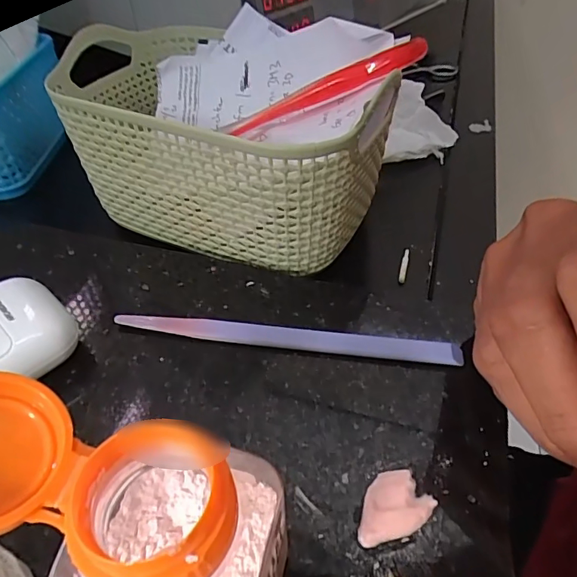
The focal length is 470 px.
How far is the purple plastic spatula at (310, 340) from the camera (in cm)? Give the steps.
Endpoints: (113, 321), (462, 355)
True span: about 14.3 cm
Apparent span = sqrt((462 - 113)^2 + (355 - 321)^2) = 351 px
Distance from the camera = focal length * true span / apparent span = 470 * 14.3 / 351 = 19.1 cm
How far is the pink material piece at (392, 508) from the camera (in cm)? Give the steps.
Endpoints: (362, 504), (437, 504)
True span: about 2.3 cm
Apparent span = 437 - 362 = 75 px
Distance from the camera = focal length * true span / apparent span = 470 * 2.3 / 75 = 14.4 cm
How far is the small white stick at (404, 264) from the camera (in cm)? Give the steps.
Endpoints: (407, 248), (400, 284)
True span: about 2.0 cm
Apparent span = sqrt((407 - 400)^2 + (284 - 248)^2) = 37 px
Distance from the camera = focal length * true span / apparent span = 470 * 2.0 / 37 = 25.4 cm
